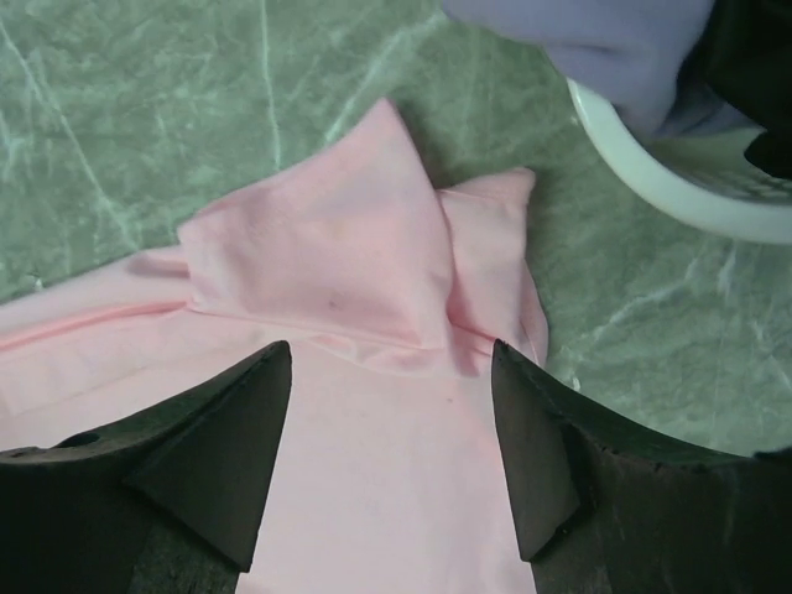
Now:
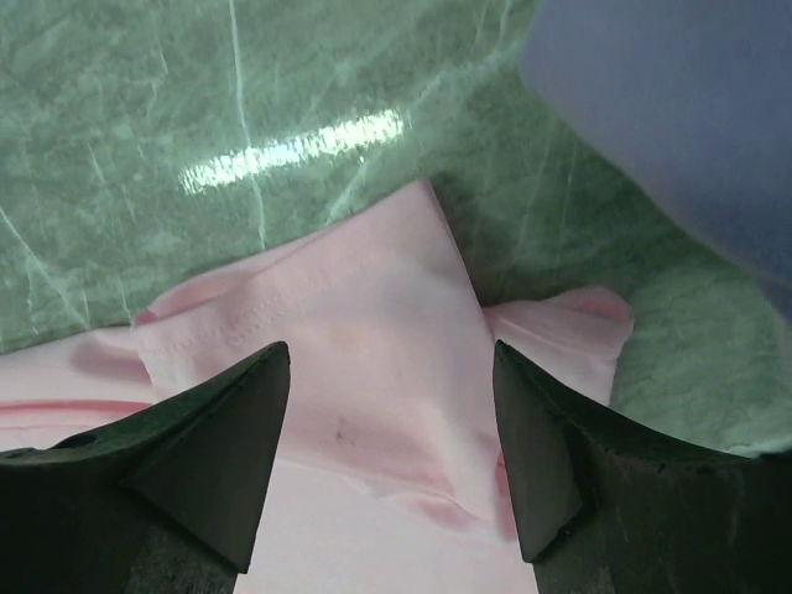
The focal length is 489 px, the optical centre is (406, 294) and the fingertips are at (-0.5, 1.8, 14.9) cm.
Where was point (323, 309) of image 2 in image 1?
[321, 210]
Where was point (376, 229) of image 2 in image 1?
[358, 142]
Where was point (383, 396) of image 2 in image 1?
[365, 271]
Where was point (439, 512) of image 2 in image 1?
[409, 361]
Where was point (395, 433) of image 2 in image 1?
[374, 299]
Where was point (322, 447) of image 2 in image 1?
[318, 313]
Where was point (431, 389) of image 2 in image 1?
[402, 262]
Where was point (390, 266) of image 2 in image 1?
[368, 167]
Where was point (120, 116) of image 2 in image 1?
[181, 82]
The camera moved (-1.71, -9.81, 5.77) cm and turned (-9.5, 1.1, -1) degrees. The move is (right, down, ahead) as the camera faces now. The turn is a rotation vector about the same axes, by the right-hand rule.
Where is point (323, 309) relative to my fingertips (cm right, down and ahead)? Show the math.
In image 1: (321, 210)
Lens distortion: small
With the camera's turn undone = (321, 210) rotated by (9.5, -1.1, 1) degrees = (310, 121)
Parallax in y = 121 - 309 = -188 px
Pixels from centre = 121 - 294 = -173 px
Depth = (focal length * move down - pixels from centre * move ahead) / parallax = (489 * (-9.81) - (-173) * 5.77) / (-188) = (-4797.09 - (-998.21)) / (-188) = -3798.88 / (-188) = 20.2 cm
Right of the camera = (x - centre x) * depth / focal length = (323 - 406) * 20.2 / 489 = -3.4 cm
Down from the camera = (y - centre y) * depth / focal length = (309 - 294) * 20.2 / 489 = 0.6 cm
Offset = (right, down, depth) - fingertips = (-3.4, 0.6, 20.2) - (-0.5, 1.8, 14.9) = (-2.9, -1.2, 5.3) cm
Would the fingertips close on that exact spot? no
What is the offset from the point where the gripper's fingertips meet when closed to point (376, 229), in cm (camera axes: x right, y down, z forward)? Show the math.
In image 1: (358, 142)
Lens distortion: small
With the camera's turn undone = (358, 142) rotated by (9.5, -1.1, 1) degrees = (348, 46)
Parallax in y = 46 - 229 = -183 px
Pixels from centre = 46 - 294 = -248 px
Depth = (focal length * move down - pixels from centre * move ahead) / parallax = (489 * (-9.81) - (-248) * 5.77) / (-183) = (-4797.09 - (-1430.96)) / (-183) = -3366.13 / (-183) = 18.4 cm
Right of the camera = (x - centre x) * depth / focal length = (376 - 406) * 18.4 / 489 = -1.1 cm
Down from the camera = (y - centre y) * depth / focal length = (229 - 294) * 18.4 / 489 = -2.4 cm
Offset = (right, down, depth) - fingertips = (-1.1, -2.4, 18.4) - (-0.5, 1.8, 14.9) = (-0.6, -4.2, 3.5) cm
Would the fingertips close on that exact spot? no
